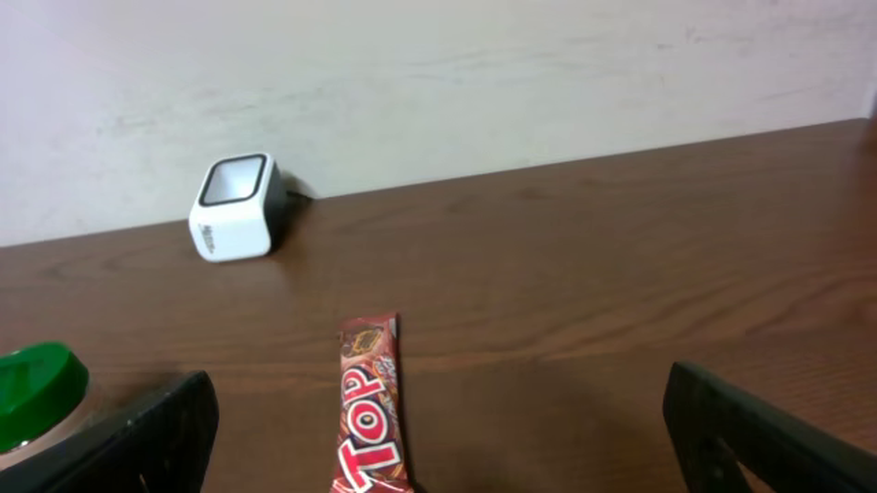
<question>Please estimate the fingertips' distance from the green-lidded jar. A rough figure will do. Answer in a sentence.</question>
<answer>Distance is 27 centimeters.</answer>
